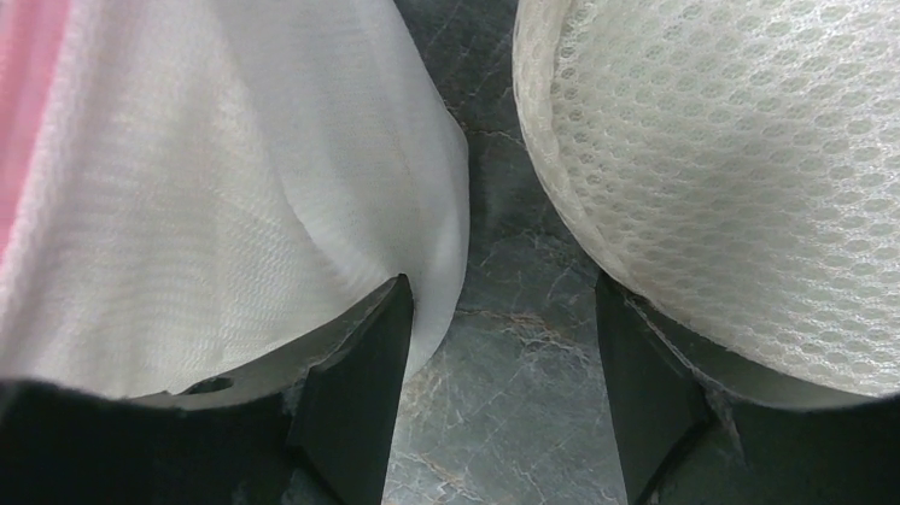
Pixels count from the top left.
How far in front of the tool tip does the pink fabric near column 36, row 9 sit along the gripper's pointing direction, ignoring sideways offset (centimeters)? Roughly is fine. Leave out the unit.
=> 4
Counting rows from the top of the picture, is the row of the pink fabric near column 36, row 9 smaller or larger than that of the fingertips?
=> smaller
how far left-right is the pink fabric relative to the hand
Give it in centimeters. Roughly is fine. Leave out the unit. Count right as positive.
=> -12
